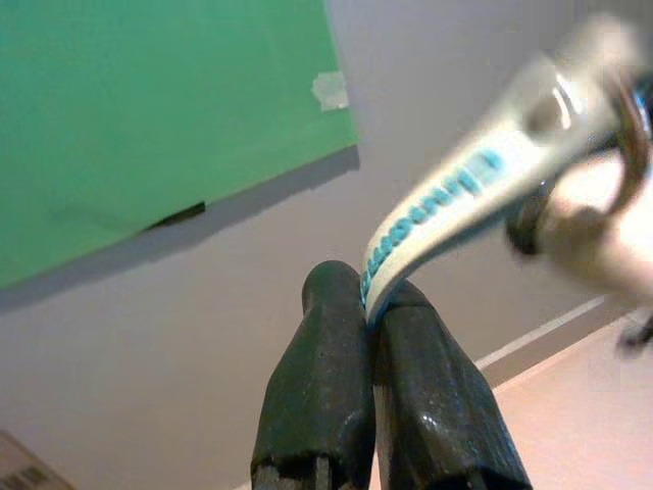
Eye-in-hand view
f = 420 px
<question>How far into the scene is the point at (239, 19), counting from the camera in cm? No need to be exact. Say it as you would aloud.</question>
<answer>Forty-six centimetres</answer>
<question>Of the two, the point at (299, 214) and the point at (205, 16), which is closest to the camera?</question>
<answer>The point at (205, 16)</answer>
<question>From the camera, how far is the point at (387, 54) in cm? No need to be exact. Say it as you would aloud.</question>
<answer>Fifty-four centimetres</answer>
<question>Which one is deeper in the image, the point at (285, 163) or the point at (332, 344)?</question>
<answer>The point at (285, 163)</answer>
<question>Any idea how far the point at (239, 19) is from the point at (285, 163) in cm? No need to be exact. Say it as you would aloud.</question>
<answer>Seventeen centimetres</answer>
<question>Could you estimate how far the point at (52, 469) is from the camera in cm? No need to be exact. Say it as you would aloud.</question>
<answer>Sixty-nine centimetres</answer>
